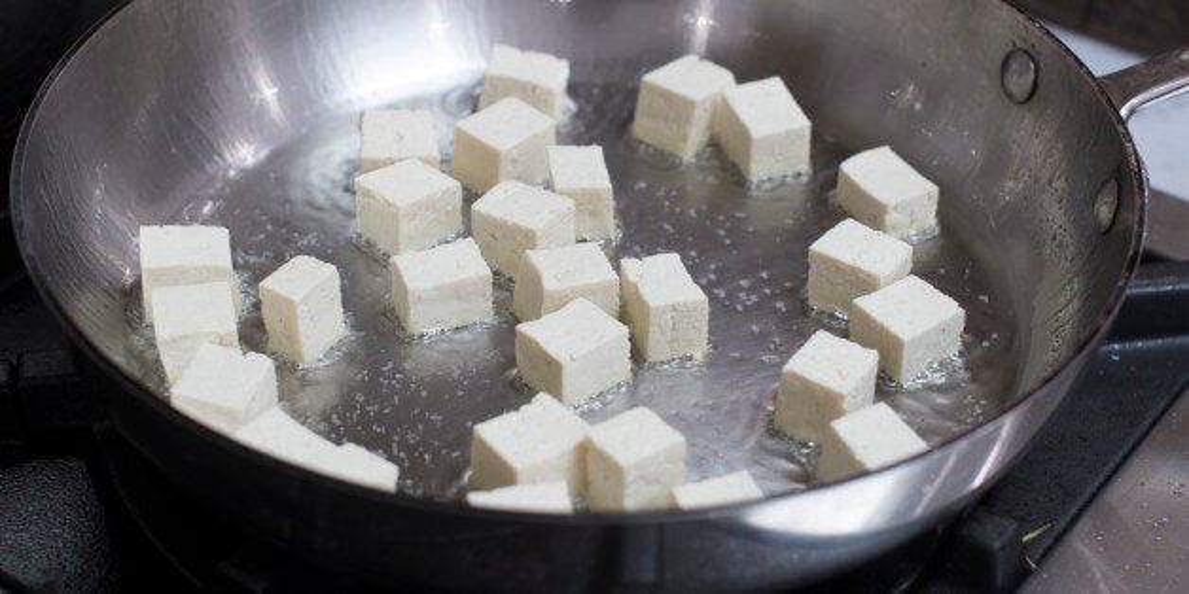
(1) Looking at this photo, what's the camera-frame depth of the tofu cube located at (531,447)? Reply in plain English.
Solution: The estimated depth of the tofu cube located at (531,447) from the camera is 47.8 centimetres.
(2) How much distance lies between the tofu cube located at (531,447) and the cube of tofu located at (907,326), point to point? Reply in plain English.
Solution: The distance from the tofu cube located at (531,447) to the cube of tofu located at (907,326) is 10.8 centimetres.
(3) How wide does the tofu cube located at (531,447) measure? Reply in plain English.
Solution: Edge to edge, the tofu cube located at (531,447) spans 1.8 centimetres.
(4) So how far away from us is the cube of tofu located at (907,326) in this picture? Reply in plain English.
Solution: From the look of it, the cube of tofu located at (907,326) is 52.4 centimetres from the camera.
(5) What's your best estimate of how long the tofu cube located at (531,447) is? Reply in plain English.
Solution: The real-world length of the tofu cube located at (531,447) comes to approximately 2.6 centimetres.
